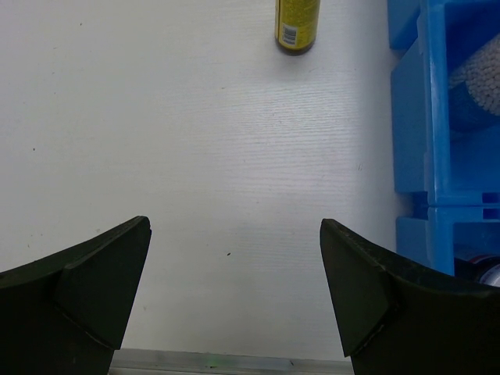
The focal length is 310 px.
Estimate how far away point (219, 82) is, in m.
0.345
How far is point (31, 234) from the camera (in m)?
0.368
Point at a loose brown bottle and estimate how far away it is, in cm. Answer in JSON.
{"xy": [296, 23], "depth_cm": 27.8}
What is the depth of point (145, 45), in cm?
35.8
